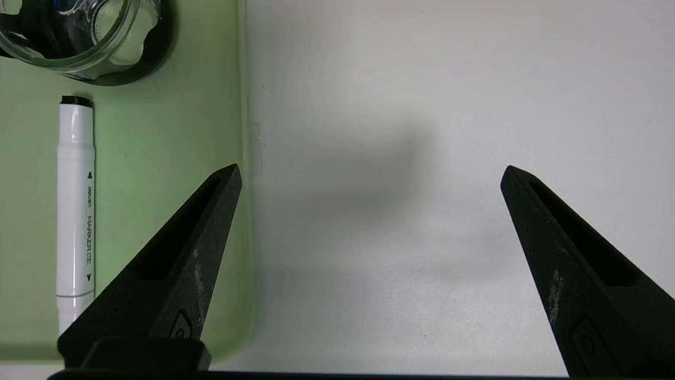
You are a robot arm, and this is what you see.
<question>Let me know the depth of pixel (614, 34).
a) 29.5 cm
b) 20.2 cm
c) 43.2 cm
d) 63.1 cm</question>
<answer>b)</answer>
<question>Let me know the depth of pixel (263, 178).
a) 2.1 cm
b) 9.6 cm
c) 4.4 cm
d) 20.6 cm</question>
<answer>d)</answer>
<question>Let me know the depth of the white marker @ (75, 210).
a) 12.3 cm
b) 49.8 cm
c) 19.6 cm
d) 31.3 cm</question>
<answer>c)</answer>
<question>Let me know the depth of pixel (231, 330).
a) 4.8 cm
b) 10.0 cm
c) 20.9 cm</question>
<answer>c)</answer>
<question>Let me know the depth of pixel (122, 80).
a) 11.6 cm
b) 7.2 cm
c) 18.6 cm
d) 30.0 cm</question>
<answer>c)</answer>
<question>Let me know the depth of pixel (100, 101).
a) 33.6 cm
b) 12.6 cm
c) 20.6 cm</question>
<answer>c)</answer>
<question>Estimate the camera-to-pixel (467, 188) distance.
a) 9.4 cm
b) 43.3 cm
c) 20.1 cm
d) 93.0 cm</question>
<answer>c)</answer>
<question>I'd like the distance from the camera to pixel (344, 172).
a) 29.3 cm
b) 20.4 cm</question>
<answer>b)</answer>
